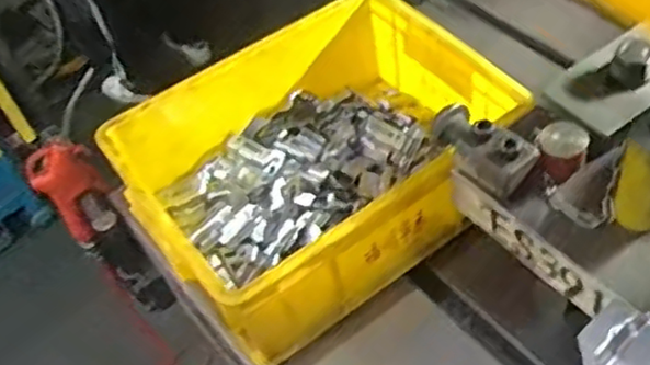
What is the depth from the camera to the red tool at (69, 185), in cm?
81.2
